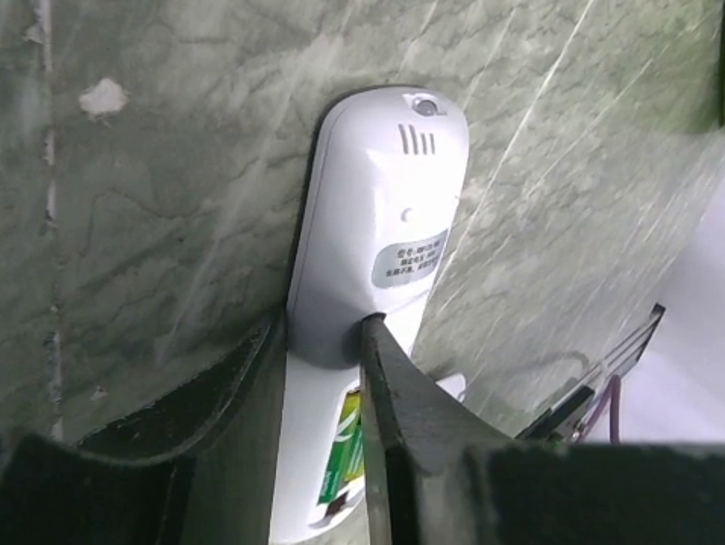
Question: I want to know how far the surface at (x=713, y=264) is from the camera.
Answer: ~606 mm

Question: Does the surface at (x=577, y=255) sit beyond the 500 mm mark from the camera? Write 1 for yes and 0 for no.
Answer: 0

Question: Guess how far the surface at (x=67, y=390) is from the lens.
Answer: ~114 mm

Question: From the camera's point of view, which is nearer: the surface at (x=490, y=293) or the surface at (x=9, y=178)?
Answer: the surface at (x=9, y=178)

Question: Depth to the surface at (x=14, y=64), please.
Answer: ~79 mm

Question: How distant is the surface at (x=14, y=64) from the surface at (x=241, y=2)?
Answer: ~39 mm

